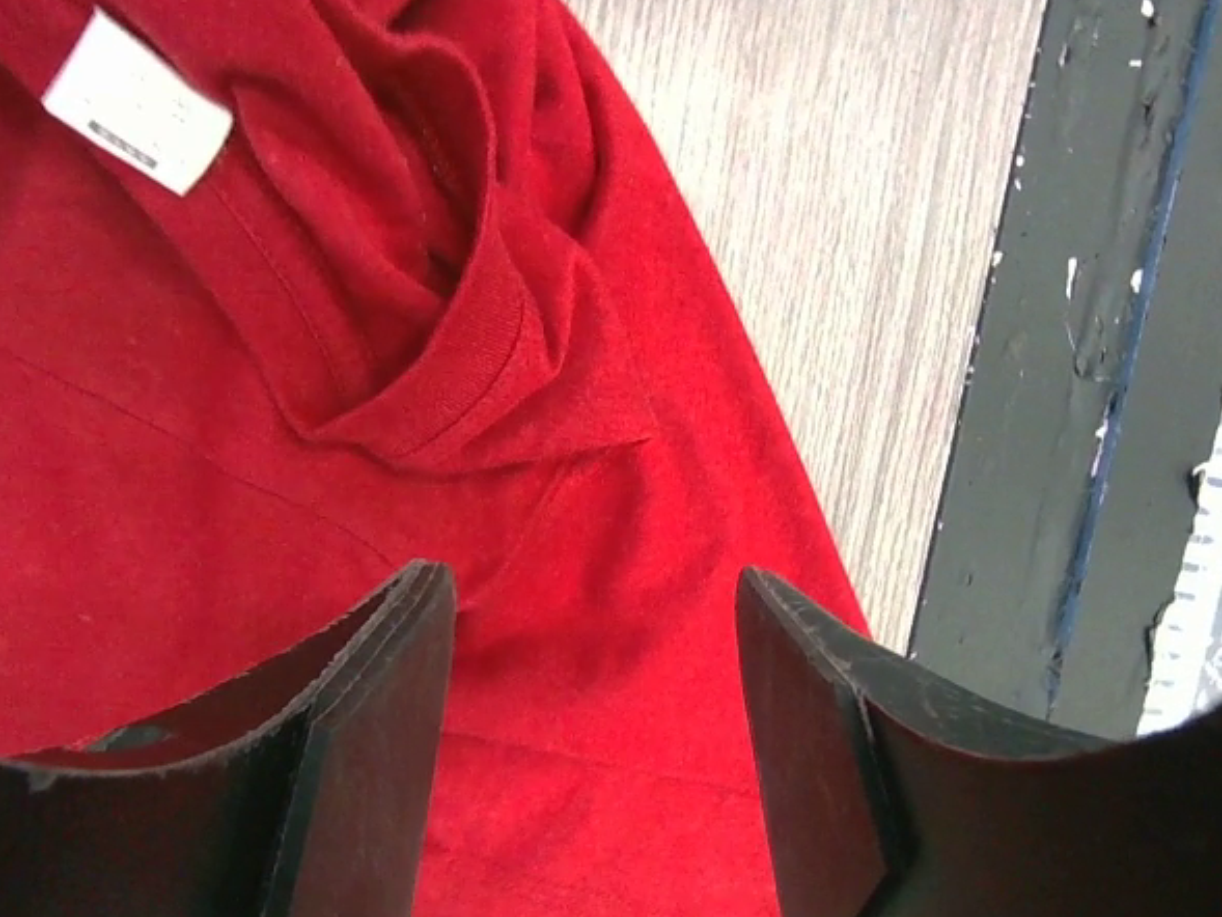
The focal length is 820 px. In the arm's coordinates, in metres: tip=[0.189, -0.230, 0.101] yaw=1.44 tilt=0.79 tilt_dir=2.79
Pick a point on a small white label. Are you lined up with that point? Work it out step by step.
Small white label: pixel (115, 90)
Where the gripper would land if lowered straight down: (534, 518)
Error right in the picture ~ -0.082 m
Error up in the picture ~ 0.089 m
Picture right, in the arm's axes = (cos(yaw), sin(yaw)) = (cos(1.44), sin(1.44)) = (0.130, 0.991)
Picture up, in the arm's axes = (-sin(yaw), cos(yaw)) = (-0.991, 0.130)
Move = error right * picture right + error up * picture up = -0.082 * (0.130, 0.991) + 0.089 * (-0.991, 0.130) = (-0.099, -0.070) m
Target = tip + move = (0.189, -0.230) + (-0.099, -0.070) = (0.090, -0.300) m
Length of the move = sqrt((-0.099)**2 + (-0.070)**2) = 0.121 m
Lined up (within 0.02 m)? 0.121 >= 0.02, so no
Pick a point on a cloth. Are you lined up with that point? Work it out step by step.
Cloth: pixel (428, 324)
Where the gripper would land if lowered straight down: (534, 518)
Error right in the picture ~ -0.028 m
Error up in the picture ~ 0.049 m
Picture right, in the arm's axes = (cos(yaw), sin(yaw)) = (cos(1.44), sin(1.44)) = (0.130, 0.991)
Picture up, in the arm's axes = (-sin(yaw), cos(yaw)) = (-0.991, 0.130)
Move = error right * picture right + error up * picture up = -0.028 * (0.130, 0.991) + 0.049 * (-0.991, 0.130) = (-0.052, -0.021) m
Target = tip + move = (0.189, -0.230) + (-0.052, -0.021) = (0.137, -0.251) m
Length of the move = sqrt((-0.052)**2 + (-0.021)**2) = 0.056 m
Lined up (within 0.02 m)? 0.056 >= 0.02, so no
